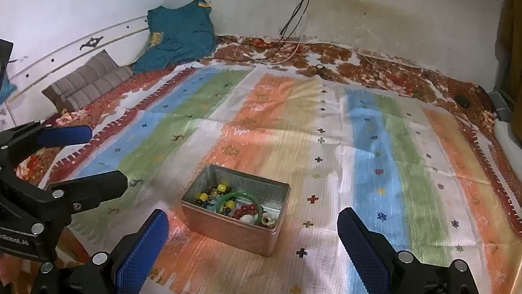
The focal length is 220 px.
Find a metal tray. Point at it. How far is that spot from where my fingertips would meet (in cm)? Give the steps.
Where the fingertips would meet: pixel (258, 214), depth ~ 12.9 cm
Metal tray: pixel (258, 240), depth ~ 27.8 cm
Forward = object depth - fingertip depth = 27.8 - 12.9 = 14.9 cm
Right of the fingertips ~ 0.1 cm
Down from the fingertips ~ 7.9 cm
Straight-line distance = sqrt(forward**2 + right**2 + down**2) = sqrt(14.9**2 + 0.1**2 + 7.9**2) = 16.9 cm
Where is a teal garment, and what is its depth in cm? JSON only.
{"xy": [182, 33], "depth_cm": 101.1}
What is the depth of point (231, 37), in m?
1.135
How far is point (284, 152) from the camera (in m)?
0.487
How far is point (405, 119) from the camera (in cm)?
61.6
